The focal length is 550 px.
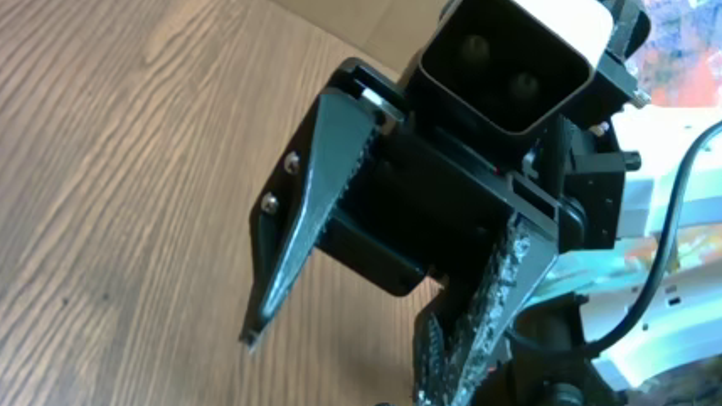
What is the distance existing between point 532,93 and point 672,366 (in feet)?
1.024

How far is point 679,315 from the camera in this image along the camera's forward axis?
35.6cm

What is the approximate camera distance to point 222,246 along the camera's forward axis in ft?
1.628

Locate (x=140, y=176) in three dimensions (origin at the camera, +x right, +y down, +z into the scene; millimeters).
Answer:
(-192, -23, 502)

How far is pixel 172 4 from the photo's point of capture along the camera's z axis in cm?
68.3

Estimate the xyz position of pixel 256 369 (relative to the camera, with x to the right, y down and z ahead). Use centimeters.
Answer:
(-8.2, 13.3, 43.7)

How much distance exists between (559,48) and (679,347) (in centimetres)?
31.0

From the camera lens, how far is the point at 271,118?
0.644m

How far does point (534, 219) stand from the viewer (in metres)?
0.193

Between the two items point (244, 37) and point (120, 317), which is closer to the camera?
point (120, 317)

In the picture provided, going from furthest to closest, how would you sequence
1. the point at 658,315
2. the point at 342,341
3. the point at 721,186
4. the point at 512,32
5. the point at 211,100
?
1. the point at 211,100
2. the point at 342,341
3. the point at 658,315
4. the point at 721,186
5. the point at 512,32

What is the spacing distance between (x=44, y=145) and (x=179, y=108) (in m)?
0.139

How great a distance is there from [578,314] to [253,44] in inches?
20.47

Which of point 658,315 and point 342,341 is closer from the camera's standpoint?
point 658,315

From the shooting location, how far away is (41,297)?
39.3 cm

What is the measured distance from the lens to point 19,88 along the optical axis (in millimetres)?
496

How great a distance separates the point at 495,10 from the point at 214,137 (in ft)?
1.531

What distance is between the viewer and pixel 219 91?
62.7cm

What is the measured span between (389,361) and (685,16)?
0.687 m

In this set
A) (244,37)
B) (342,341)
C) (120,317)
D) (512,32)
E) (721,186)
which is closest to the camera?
(512,32)

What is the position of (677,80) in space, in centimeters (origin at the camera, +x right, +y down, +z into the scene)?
(51.2, -20.0, 85.2)

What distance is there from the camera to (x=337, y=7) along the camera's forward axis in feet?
2.633
